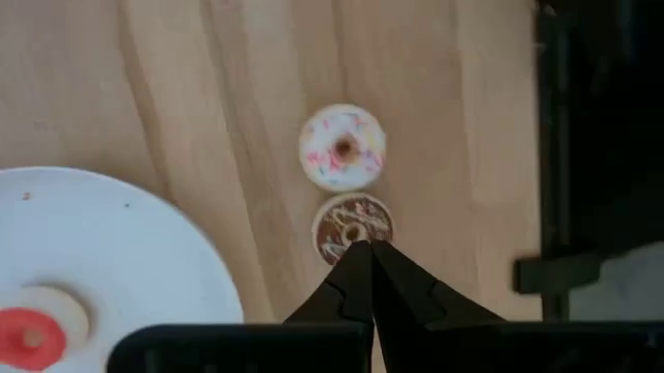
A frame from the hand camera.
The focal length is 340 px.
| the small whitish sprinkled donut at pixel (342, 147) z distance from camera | 19 cm. |
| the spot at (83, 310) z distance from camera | 20 cm. |
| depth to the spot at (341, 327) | 3 cm. |
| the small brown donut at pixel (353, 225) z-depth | 19 cm. |
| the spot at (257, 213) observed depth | 21 cm. |
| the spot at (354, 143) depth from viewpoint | 19 cm. |
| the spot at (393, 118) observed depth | 20 cm. |
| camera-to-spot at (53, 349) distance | 19 cm. |
